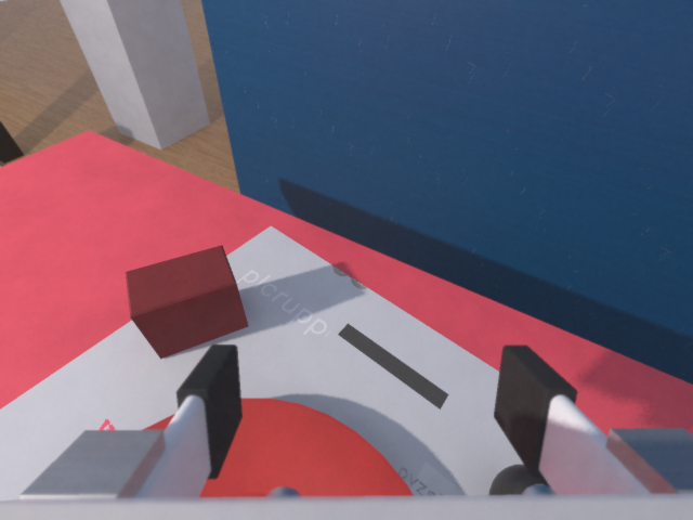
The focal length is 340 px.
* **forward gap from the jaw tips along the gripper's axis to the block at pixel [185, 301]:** 10.7 cm
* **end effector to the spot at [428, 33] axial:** 36.1 cm
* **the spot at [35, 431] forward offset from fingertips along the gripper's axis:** 8.3 cm
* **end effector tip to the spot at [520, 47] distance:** 42.0 cm
